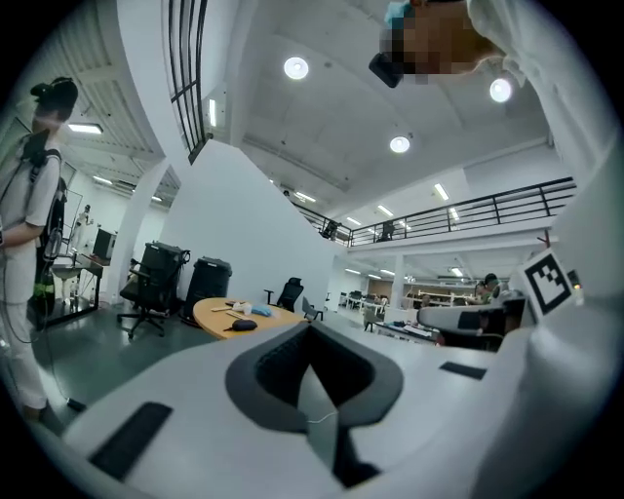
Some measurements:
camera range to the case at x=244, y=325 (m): 0.76
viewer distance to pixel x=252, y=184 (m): 2.86
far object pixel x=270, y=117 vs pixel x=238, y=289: pixel x=270, y=117
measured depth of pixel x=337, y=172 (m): 6.03
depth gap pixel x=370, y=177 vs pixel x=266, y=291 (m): 2.87
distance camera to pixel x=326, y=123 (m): 3.82
